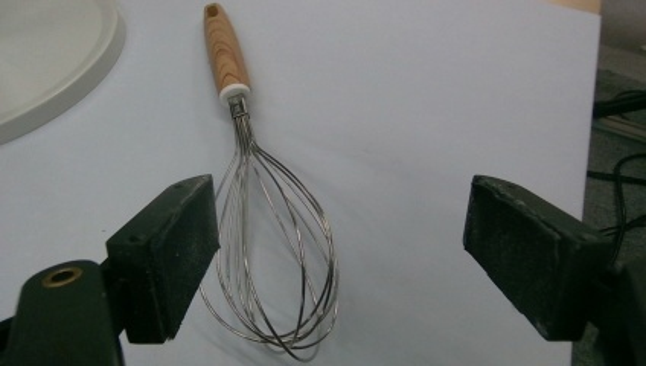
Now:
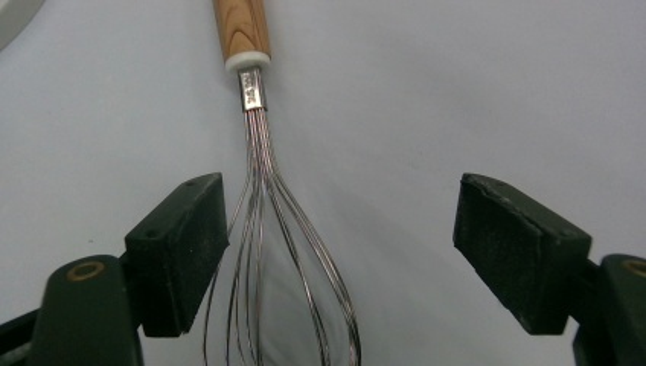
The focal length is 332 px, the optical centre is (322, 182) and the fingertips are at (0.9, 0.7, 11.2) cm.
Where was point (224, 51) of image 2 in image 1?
[218, 88]
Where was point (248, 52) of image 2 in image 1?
[234, 84]
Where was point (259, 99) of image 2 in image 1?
[244, 113]
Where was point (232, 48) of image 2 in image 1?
[223, 85]
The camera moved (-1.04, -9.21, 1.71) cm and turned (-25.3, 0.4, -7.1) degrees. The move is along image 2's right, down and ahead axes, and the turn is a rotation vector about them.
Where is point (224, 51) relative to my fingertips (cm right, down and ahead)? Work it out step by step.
Same point in image 1: (218, 88)
Lens distortion: small
Corrected for the turn = (218, 88) rotated by (25.3, -0.4, 7.1) degrees = (212, -126)
Shift in y = -126 - 51 = -177 px
Pixels from centre = -126 - 182 = -308 px
Depth = (focal length * move down - pixels from centre * move ahead) / shift = (332 * (-9.21) - (-308) * 1.71) / (-177) = (-3057.72 - (-526.68)) / (-177) = -2531.04 / (-177) = 14.3 cm
Right of the camera = (x - centre x) * depth / focal length = (224 - 322) * 14.3 / 332 = -4.2 cm
Down from the camera = (y - centre y) * depth / focal length = (51 - 182) * 14.3 / 332 = -5.6 cm
From the fingertips = (right, down, depth) - fingertips = (-4.2, -5.6, 14.3) - (0.9, 0.7, 11.2) = (-5.1, -6.3, 3.1) cm
Is that point where the fingertips would close? no
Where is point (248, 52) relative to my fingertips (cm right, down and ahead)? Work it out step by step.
Same point in image 1: (234, 84)
Lens distortion: small
Corrected for the turn = (234, 84) rotated by (25.3, -0.4, 7.1) degrees = (233, -130)
Shift in y = -130 - 52 = -182 px
Pixels from centre = -130 - 182 = -312 px
Depth = (focal length * move down - pixels from centre * move ahead) / shift = (332 * (-9.21) - (-312) * 1.71) / (-182) = (-3057.72 - (-533.52)) / (-182) = -2524.2 / (-182) = 13.9 cm
Right of the camera = (x - centre x) * depth / focal length = (248 - 322) * 13.9 / 332 = -3.1 cm
Down from the camera = (y - centre y) * depth / focal length = (52 - 182) * 13.9 / 332 = -5.4 cm
From the fingertips = (right, down, depth) - fingertips = (-3.1, -5.4, 13.9) - (0.9, 0.7, 11.2) = (-4.0, -6.1, 2.7) cm
Is that point where the fingertips would close? no
